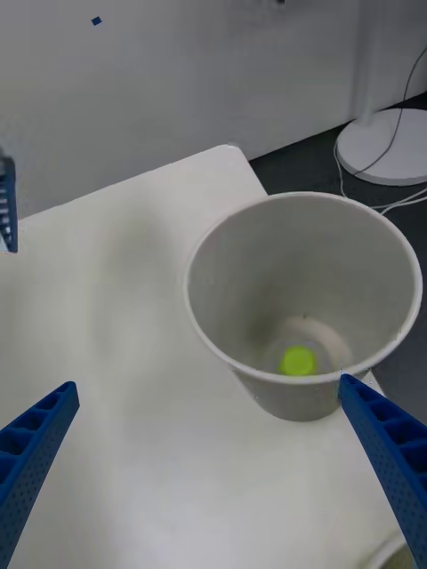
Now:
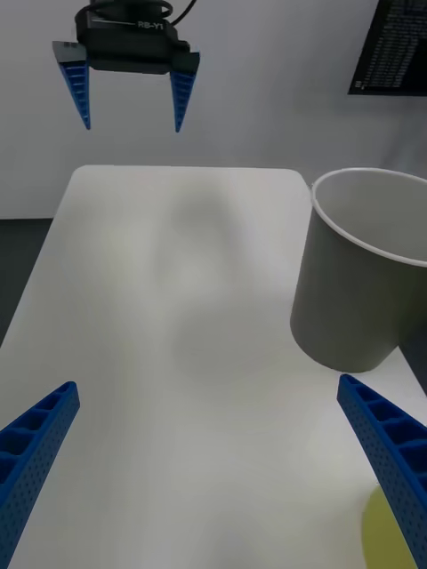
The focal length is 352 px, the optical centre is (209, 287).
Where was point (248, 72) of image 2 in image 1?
[162, 17]
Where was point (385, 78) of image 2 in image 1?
out of view
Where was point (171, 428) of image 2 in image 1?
[133, 544]
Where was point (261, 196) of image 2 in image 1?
[196, 197]
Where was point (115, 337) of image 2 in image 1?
[67, 446]
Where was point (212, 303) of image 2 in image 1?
[158, 370]
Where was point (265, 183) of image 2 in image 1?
[199, 176]
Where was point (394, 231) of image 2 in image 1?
[321, 252]
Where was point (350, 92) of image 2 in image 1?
out of view
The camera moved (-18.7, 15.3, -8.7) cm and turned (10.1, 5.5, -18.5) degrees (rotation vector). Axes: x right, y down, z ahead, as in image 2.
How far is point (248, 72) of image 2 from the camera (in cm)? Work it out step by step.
Same point in image 1: (162, 17)
Lens distortion: too large to triangulate
Estimated depth ≈ 153.8 cm
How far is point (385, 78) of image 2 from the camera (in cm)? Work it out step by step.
Same point in image 1: out of view, so can't triangulate
Estimated depth ≈ 132.5 cm
